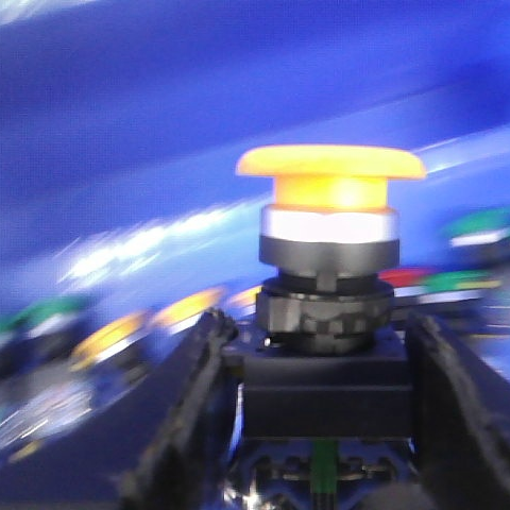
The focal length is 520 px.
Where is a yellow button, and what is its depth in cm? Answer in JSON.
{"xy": [341, 177], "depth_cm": 9.8}
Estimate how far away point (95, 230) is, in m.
0.365
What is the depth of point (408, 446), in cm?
10.1
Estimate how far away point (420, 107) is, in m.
0.388
